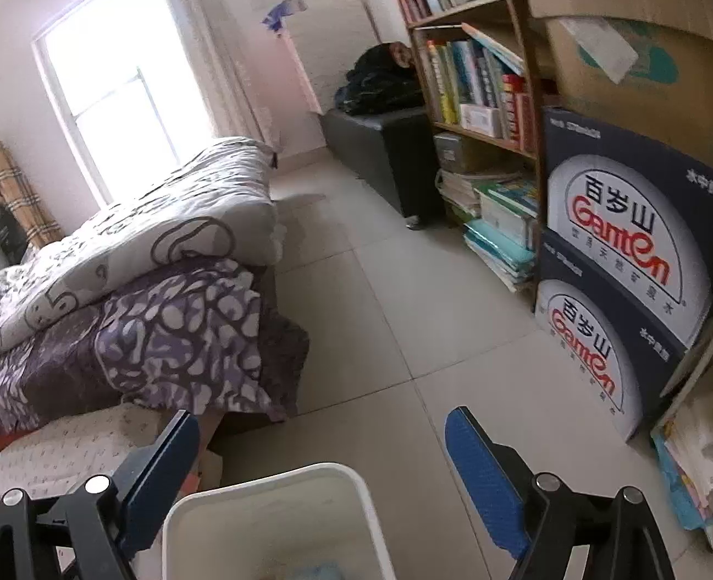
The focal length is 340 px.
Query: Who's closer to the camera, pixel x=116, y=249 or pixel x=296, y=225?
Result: pixel x=116, y=249
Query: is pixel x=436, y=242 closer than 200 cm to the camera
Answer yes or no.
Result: yes
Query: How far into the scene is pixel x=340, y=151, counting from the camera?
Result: 178.5 cm
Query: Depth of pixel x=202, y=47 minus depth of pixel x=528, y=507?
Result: 157.9 cm
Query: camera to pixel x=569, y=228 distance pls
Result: 50.4 cm
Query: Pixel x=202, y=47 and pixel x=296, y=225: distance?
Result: 152.9 cm
